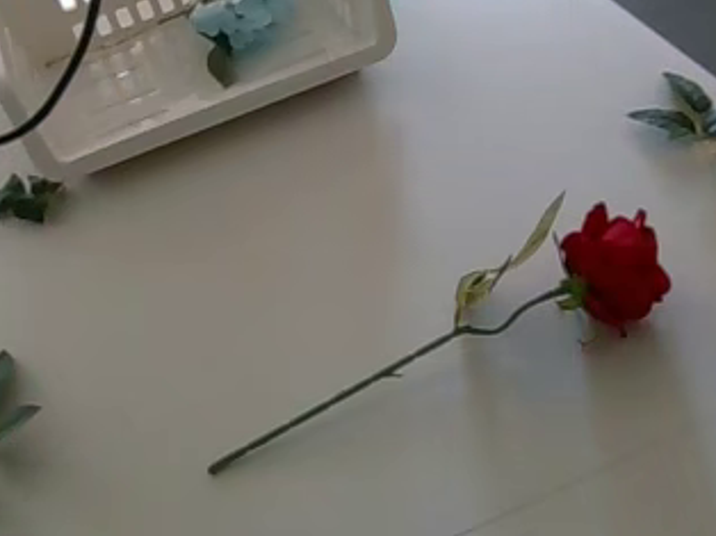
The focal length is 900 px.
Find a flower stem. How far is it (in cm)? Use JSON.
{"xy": [461, 331], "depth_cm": 64.6}
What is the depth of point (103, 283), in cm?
75.0
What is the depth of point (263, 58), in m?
0.939
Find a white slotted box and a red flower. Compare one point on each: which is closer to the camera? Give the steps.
White slotted box: pixel (147, 71), depth ≈ 96.4 cm
Red flower: pixel (609, 270), depth ≈ 58.6 cm
Depths: 58.6 < 96.4
Closer: red flower
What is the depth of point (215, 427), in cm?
62.7
